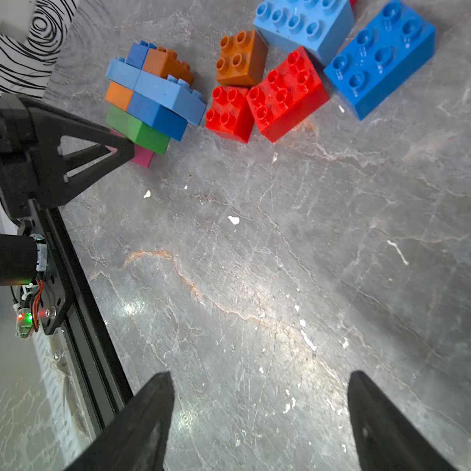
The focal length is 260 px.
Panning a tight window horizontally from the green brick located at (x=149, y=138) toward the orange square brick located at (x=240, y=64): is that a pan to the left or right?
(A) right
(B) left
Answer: (A) right
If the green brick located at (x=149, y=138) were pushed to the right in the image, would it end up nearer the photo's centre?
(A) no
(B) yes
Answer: (B) yes
